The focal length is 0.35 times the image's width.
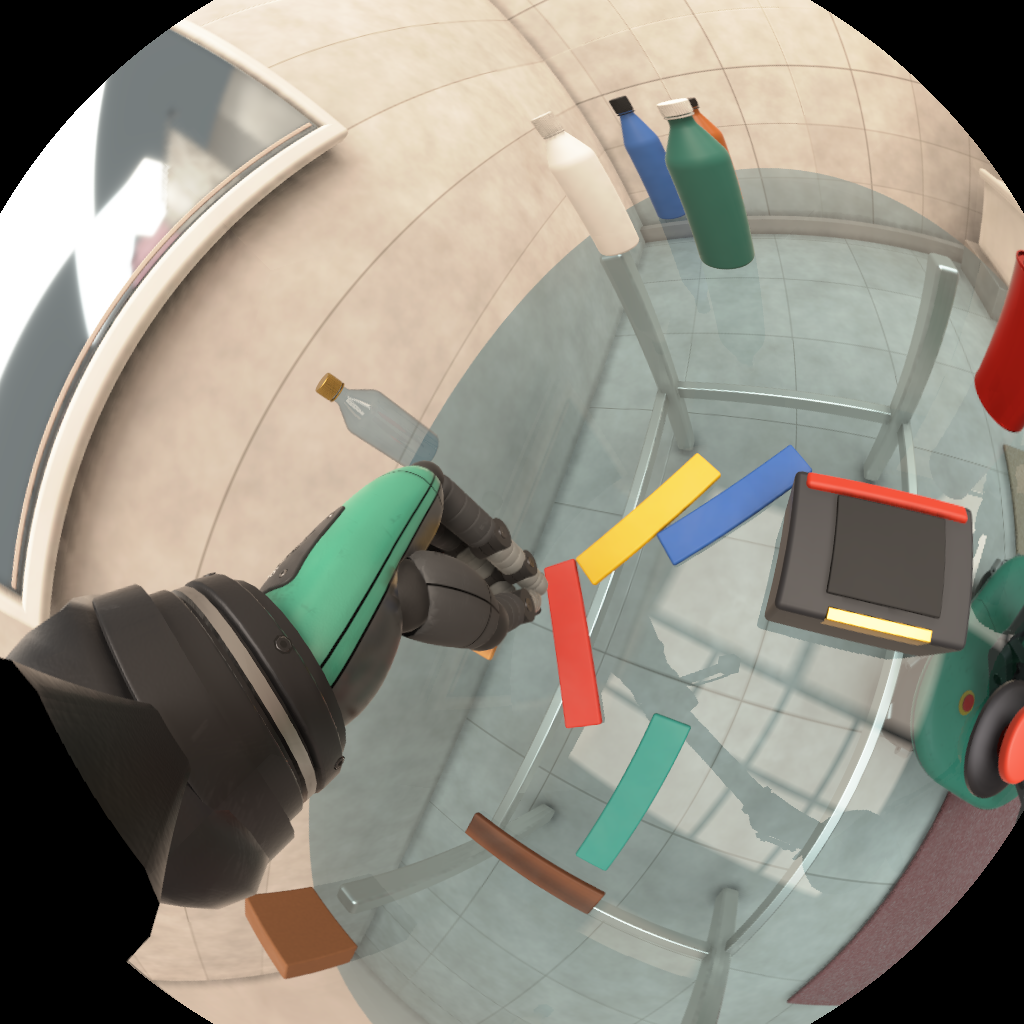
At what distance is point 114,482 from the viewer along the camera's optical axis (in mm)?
304

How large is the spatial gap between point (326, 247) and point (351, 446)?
41.3 cm

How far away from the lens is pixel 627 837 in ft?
0.532

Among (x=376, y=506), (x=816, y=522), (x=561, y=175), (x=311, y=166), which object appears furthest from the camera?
(x=311, y=166)

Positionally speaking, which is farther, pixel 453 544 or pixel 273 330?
pixel 273 330

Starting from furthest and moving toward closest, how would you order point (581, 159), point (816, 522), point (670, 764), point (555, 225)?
point (555, 225) → point (581, 159) → point (670, 764) → point (816, 522)

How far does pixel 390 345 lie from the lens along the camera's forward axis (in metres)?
0.658

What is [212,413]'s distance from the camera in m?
0.425

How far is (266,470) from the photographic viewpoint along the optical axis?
1.711ft

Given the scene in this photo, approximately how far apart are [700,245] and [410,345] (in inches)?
23.45

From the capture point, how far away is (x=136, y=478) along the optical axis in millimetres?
336

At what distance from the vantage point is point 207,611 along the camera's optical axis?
4.8 cm

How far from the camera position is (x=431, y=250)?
663 millimetres

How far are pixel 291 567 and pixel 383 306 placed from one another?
72.7cm

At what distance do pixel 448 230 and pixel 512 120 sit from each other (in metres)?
0.665

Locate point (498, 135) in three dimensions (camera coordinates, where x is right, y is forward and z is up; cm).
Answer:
(-4.3, 67.6, 118.9)

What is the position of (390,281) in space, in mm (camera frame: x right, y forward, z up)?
(-256, 615, 486)

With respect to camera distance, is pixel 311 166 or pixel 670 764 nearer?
pixel 670 764

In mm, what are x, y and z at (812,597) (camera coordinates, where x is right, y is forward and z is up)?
(149, 130, -43)

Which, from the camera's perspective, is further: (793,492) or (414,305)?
(414,305)

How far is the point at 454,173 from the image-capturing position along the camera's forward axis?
0.630 metres

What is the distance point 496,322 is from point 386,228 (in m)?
0.390

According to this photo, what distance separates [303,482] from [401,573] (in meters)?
0.606
